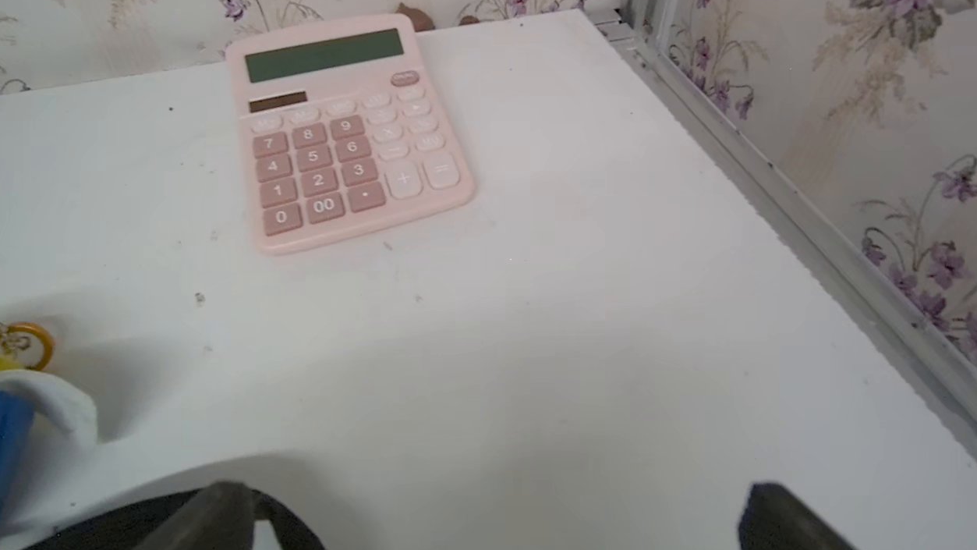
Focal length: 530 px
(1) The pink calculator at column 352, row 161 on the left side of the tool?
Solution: Yes
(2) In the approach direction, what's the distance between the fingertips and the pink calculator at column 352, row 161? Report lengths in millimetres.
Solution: 212 mm
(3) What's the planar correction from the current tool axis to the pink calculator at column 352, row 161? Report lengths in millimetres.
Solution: 77 mm to the left, 20 mm down
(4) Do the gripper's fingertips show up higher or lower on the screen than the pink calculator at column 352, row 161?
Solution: Lower
